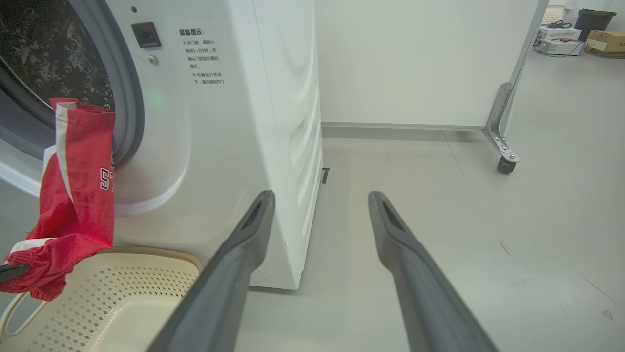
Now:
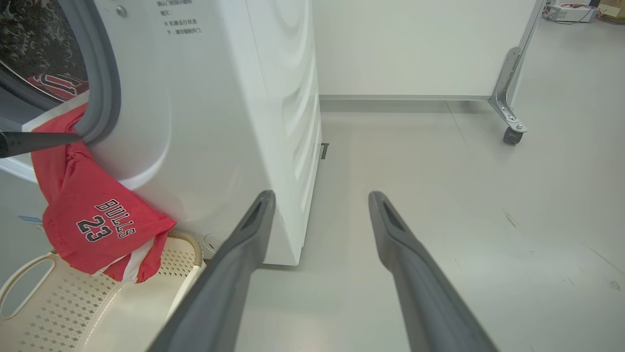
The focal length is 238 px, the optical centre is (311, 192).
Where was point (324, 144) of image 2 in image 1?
[325, 169]
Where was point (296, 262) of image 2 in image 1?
[296, 286]
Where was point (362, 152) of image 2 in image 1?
[362, 177]
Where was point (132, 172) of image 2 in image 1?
[150, 195]
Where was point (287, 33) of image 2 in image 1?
[295, 74]
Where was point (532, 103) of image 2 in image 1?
[525, 134]
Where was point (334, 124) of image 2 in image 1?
[335, 150]
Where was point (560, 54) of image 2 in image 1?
[552, 86]
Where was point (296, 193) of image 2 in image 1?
[298, 218]
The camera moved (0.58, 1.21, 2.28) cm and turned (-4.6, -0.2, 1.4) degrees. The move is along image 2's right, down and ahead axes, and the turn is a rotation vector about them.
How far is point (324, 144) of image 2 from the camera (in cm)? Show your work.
In image 1: (325, 169)
Lens distortion: small
Corrected for the turn = (325, 169) rotated by (4.6, 0.2, -1.4) degrees = (325, 149)
Parallax in y = 149 - 144 = 5 px, too small to triangulate
Depth by eye: about 82.1 cm
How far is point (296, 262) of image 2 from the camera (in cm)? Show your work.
In image 1: (296, 286)
Lens distortion: small
Corrected for the turn = (296, 286) rotated by (4.6, 0.2, -1.4) degrees = (299, 265)
Parallax in x = 299 - 296 = 3 px, too small to triangulate
Depth by eye: about 46.4 cm
